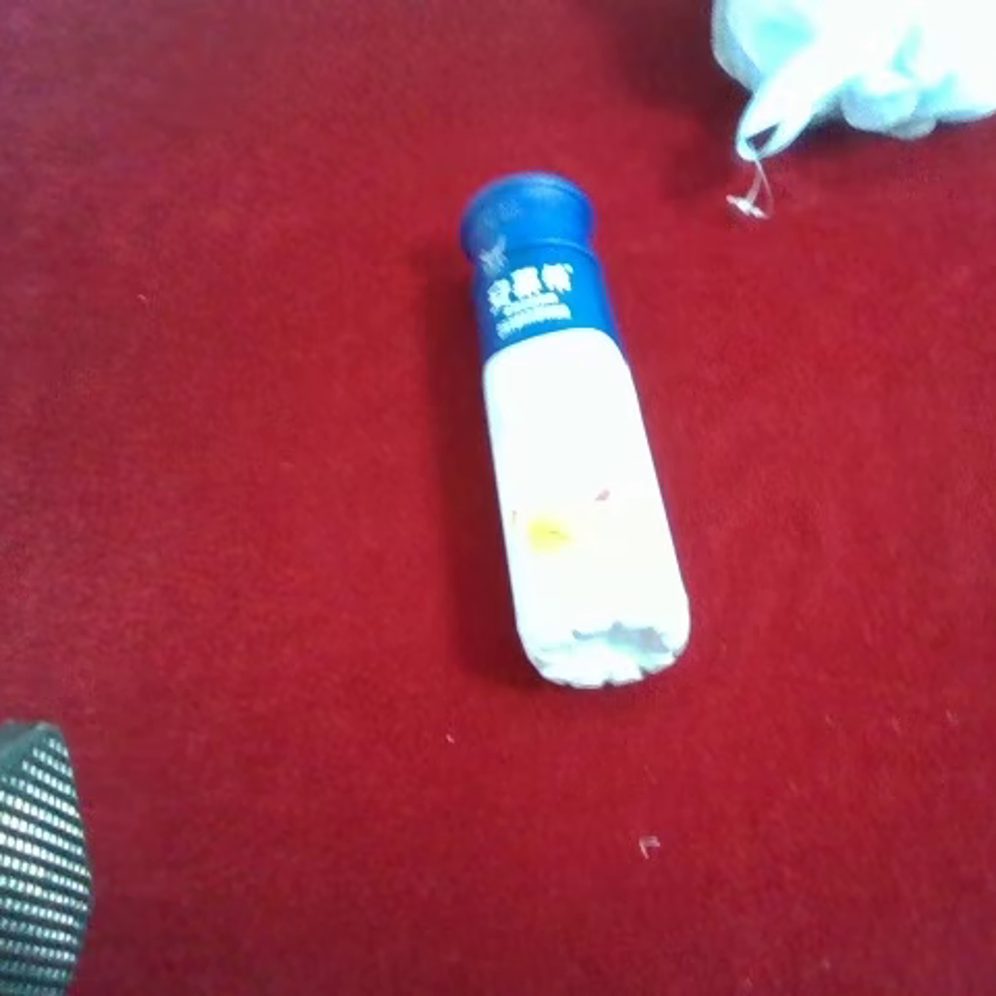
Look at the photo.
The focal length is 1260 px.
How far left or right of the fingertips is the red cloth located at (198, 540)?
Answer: Left: 11.9cm
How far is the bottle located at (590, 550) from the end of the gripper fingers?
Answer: About 23.8cm
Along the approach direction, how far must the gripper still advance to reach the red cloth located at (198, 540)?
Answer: About 27.3cm
